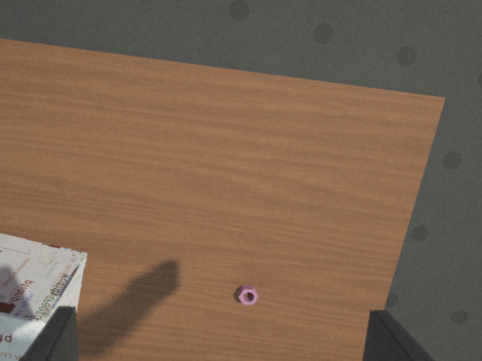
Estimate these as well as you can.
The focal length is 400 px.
The jaws are nearer to one of the nut and the spot at pixel <19, 192>, namely the nut.
The side-to-side move that centers the gripper on the spot at pixel <16, 177> is 4 inches left.
The spot at pixel <13, 55> sits 7 inches from the gripper's fingertips.
The gripper, to aim squarely at the spot at pixel <16, 177>, must move in the image up.
